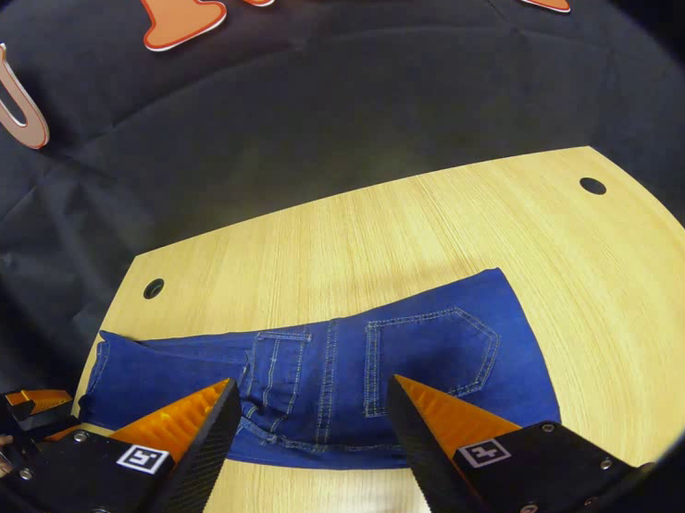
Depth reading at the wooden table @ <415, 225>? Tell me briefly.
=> Measured from the camera, the wooden table @ <415, 225> is 444 millimeters away.
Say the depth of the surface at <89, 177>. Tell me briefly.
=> From the viewpoint of this photo, the surface at <89, 177> is 407 millimeters away.
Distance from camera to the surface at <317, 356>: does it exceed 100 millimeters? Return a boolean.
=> true
